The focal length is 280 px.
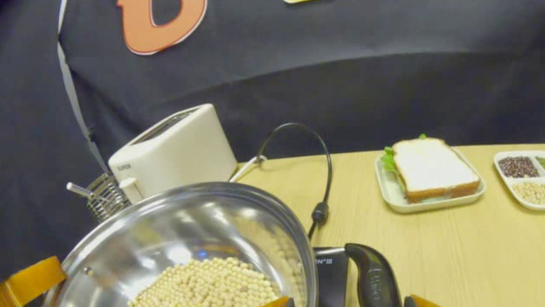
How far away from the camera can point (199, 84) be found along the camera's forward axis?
0.658m

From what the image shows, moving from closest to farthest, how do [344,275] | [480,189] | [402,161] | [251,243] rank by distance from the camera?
[344,275] → [251,243] → [480,189] → [402,161]

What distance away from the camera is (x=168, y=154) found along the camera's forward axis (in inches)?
14.65

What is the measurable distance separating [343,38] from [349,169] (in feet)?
1.030

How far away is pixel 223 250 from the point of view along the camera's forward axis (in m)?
0.264

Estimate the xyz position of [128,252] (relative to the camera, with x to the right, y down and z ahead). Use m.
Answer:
(-0.175, 0.114, 0.271)

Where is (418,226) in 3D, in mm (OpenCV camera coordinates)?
(170, 95, 281)

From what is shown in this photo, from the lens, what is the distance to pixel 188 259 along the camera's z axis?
10.75 inches

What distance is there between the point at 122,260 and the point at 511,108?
0.754m

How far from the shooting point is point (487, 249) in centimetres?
20.9

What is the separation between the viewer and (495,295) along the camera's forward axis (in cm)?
15.7

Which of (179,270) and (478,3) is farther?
(478,3)

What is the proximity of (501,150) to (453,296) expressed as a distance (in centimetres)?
33.3

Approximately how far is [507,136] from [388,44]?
361mm

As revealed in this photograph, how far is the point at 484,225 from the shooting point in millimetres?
241

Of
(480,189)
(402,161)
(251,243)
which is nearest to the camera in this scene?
(251,243)

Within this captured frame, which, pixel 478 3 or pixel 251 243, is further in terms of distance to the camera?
pixel 478 3

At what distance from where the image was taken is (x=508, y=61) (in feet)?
1.296

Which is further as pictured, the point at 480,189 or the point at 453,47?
the point at 453,47

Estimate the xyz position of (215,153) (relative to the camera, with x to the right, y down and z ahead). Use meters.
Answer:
(-0.105, -0.002, 0.501)

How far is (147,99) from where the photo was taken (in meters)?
0.692

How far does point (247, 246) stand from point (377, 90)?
1.482 ft
